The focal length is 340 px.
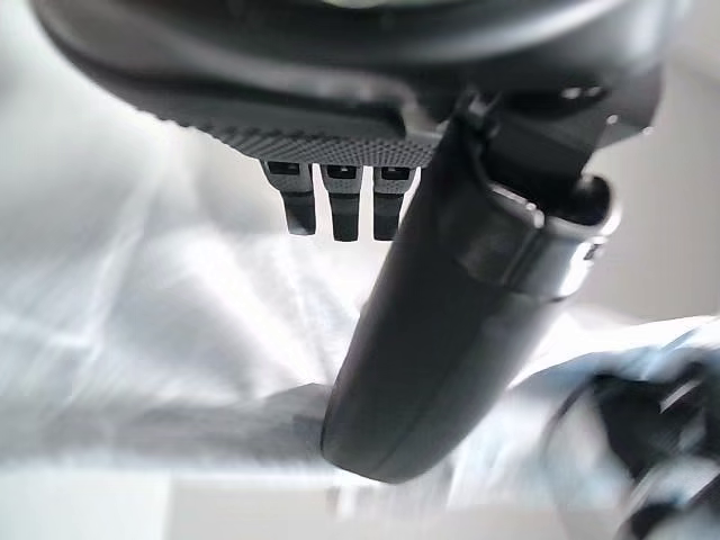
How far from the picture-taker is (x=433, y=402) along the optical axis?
0.238ft

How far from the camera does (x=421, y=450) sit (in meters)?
0.086

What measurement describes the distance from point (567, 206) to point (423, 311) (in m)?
0.028

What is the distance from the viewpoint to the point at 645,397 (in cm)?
24.6

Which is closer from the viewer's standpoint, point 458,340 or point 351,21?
point 351,21

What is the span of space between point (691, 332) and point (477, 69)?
1.024ft

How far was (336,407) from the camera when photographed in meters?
0.092

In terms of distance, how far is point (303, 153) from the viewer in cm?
7.3

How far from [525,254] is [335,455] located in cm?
8.0

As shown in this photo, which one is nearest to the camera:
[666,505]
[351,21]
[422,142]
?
[351,21]

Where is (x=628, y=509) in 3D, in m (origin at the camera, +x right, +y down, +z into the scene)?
(0.171, 0.152, 0.230)

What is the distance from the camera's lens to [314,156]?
7.6 cm

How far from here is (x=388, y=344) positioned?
69 mm

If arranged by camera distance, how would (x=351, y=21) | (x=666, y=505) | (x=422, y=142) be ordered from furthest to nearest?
(x=666, y=505)
(x=422, y=142)
(x=351, y=21)

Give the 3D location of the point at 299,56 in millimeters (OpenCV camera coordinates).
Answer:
(-10, -29, 44)

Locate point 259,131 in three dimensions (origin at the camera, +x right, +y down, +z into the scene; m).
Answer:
(-0.021, -0.028, 0.062)

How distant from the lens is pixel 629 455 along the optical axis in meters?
0.234

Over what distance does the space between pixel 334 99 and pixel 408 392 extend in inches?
2.22

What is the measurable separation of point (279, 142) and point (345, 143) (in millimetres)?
13

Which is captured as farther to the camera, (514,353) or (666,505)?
(666,505)

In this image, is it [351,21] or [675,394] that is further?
[675,394]

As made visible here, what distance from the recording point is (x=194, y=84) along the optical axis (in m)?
0.049
